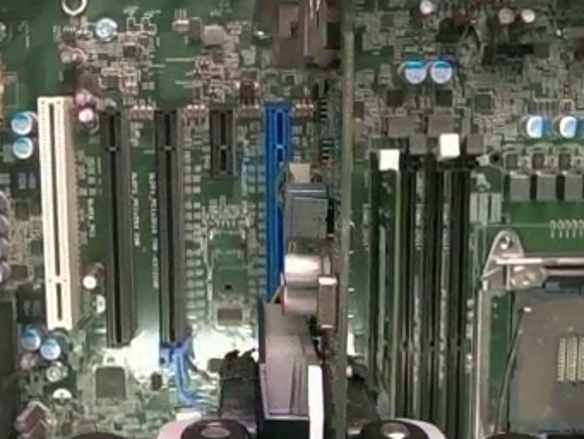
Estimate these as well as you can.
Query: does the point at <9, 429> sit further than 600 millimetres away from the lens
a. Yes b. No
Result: b. No
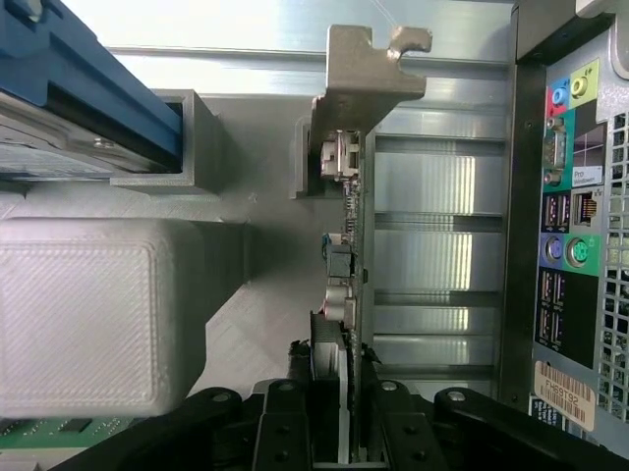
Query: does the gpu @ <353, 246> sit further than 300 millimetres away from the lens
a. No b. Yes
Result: a. No
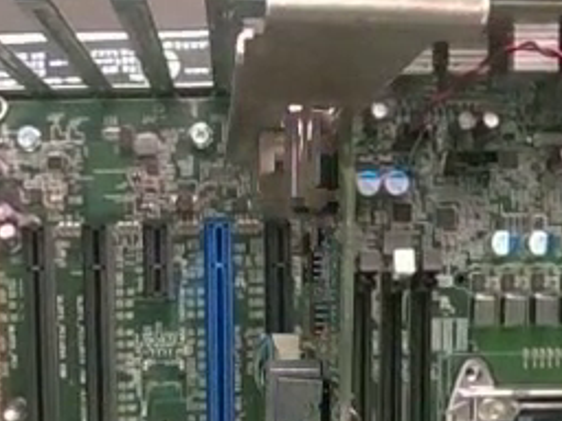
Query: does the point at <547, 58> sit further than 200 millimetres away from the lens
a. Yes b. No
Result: a. Yes
